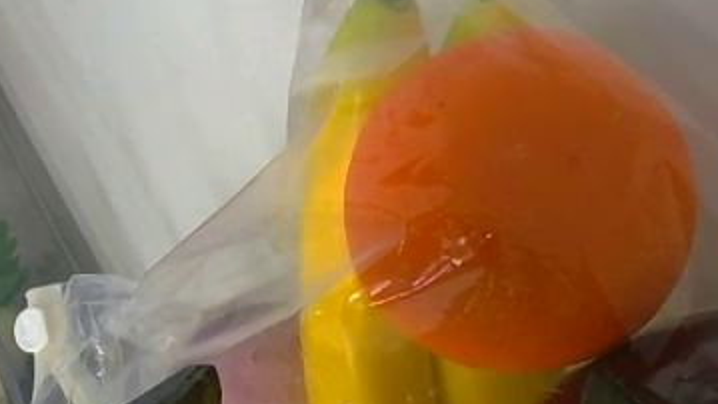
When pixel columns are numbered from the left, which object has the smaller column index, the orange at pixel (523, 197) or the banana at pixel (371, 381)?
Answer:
The banana
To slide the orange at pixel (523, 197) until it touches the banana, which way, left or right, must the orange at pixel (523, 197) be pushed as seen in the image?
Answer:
Left
